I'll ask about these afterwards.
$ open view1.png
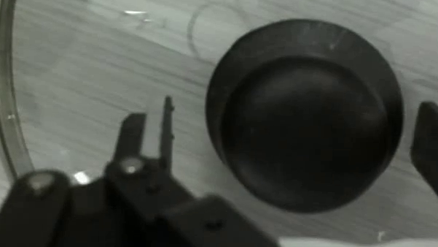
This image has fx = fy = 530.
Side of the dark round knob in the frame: right.
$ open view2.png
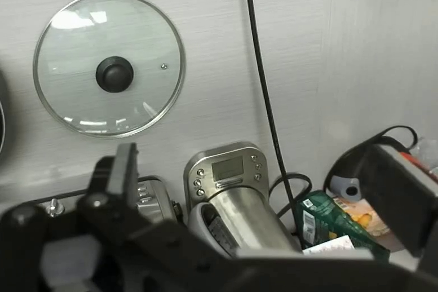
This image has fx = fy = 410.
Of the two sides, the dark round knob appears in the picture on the left.
